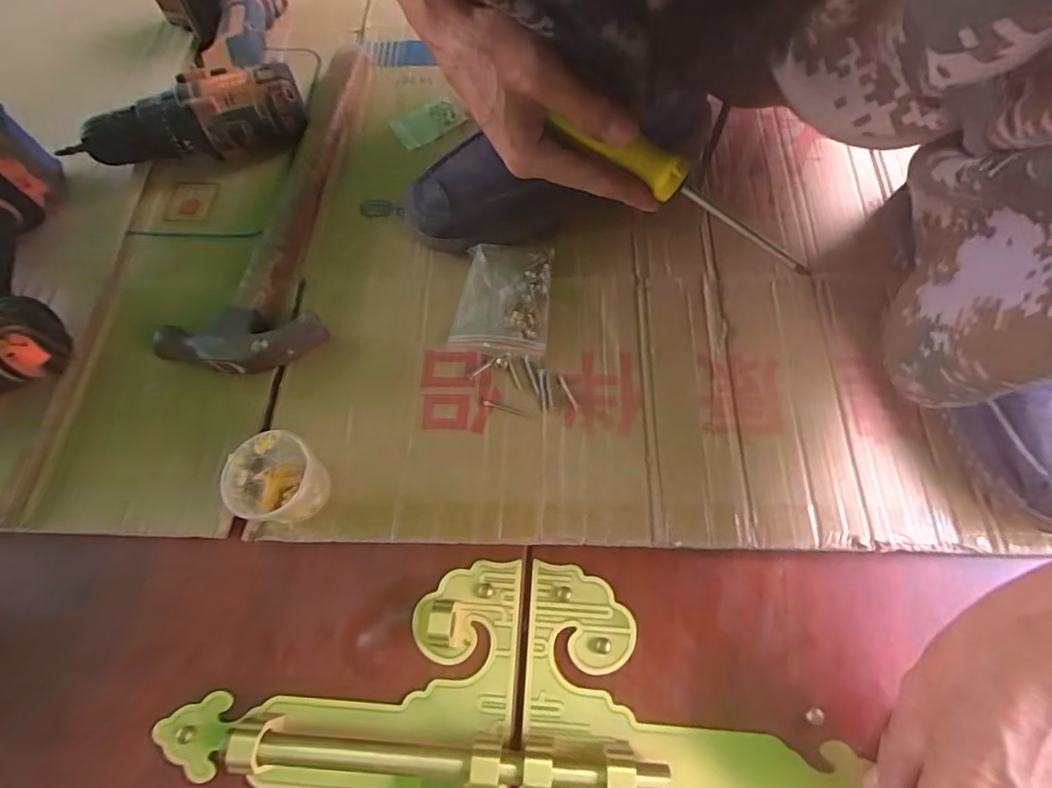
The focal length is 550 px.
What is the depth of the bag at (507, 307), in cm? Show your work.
Edge pixels: (498, 245), (498, 352)
Real size parallel to the image plane ≈ 7.8 cm
Apparent size = 352 − 245 = 107 px
Distance from the camera = focal length × real size / apparent size = 550 × 7.8 / 107 = 40.1 cm
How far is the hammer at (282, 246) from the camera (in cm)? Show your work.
Edge pixels: (360, 48), (160, 357)
Real size parallel to the image plane ≈ 30.0 cm
Apparent size = √((360 − 160)² + (357 − 48)²) = 368 px
Distance from the camera = focal length × real size / apparent size = 550 × 30.0 / 368 = 44.8 cm
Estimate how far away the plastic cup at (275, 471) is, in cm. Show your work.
Edge pixels: (219, 481), (331, 481)
Real size parallel to the image plane ≈ 6.8 cm
Apparent size = 331 − 219 = 112 px
Distance from the camera = focal length × real size / apparent size = 550 × 6.8 / 112 = 33.4 cm
